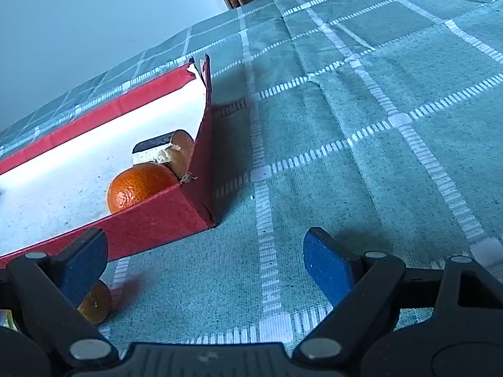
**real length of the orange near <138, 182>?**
roughly 0.04 m

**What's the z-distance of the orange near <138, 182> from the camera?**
roughly 0.21 m

